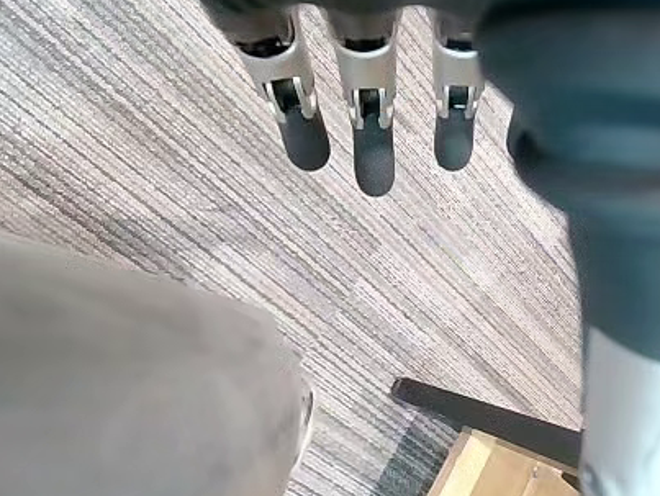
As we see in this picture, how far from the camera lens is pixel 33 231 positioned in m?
0.366

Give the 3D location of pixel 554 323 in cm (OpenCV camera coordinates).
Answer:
(27.5, 9.2, 57.4)

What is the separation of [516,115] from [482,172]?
50.2 cm

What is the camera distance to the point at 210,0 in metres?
0.092

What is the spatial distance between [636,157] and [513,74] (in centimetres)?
1.5

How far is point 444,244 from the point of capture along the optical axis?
1.678 ft

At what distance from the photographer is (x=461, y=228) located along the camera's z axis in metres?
0.521

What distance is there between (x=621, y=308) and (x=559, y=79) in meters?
0.027

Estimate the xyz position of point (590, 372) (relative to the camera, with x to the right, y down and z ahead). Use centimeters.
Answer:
(3.4, 1.6, 6.1)

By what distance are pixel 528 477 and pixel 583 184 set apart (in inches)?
16.28

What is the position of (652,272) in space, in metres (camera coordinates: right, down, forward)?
(0.034, 0.003, 0.048)

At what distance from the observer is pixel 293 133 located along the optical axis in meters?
0.166

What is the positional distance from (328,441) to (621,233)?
43.6 cm

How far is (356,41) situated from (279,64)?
0.029 metres

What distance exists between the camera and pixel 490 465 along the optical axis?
0.383 m

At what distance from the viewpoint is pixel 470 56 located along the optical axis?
127 millimetres

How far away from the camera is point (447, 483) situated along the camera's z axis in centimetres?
37.9

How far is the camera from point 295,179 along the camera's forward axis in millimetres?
445
